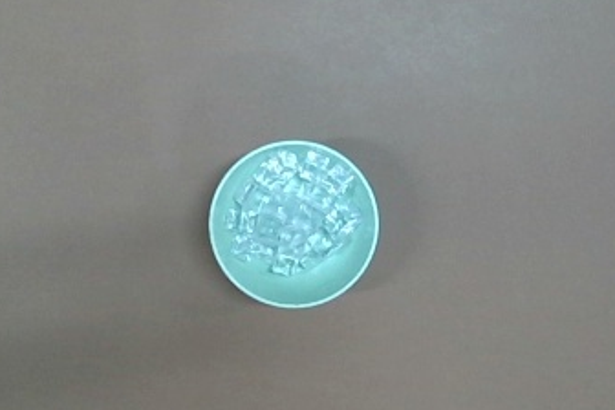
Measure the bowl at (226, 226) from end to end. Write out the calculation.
Real size ≈ 13.7 cm
Opposite edges: (209, 225), (379, 225)
Size in pixels = 379 - 209 = 170 px
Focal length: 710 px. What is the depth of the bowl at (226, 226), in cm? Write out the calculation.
Distance = focal length · real size / size in pixels = 710 · 13.7 / 170 = 57.2 cm
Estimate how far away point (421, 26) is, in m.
0.597
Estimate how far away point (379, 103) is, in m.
0.604
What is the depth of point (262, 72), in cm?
59.8
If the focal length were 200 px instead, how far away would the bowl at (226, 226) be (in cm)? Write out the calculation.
Distance = focal length · real size / size in pixels = 200 · 13.7 / 170 = 16.1 cm
